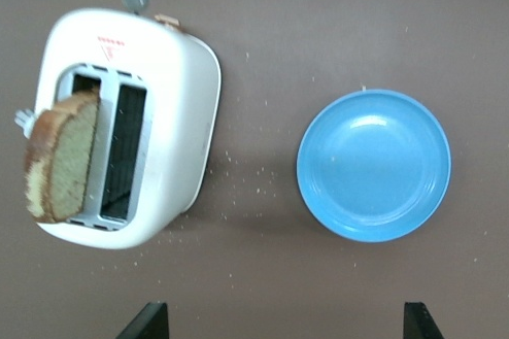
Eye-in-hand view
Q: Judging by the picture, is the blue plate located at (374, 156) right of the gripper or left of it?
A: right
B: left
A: A
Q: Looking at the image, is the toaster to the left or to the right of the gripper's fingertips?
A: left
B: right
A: A
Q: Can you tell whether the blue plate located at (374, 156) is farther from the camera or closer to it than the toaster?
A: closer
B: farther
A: B
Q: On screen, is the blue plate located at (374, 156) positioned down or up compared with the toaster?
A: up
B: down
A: B
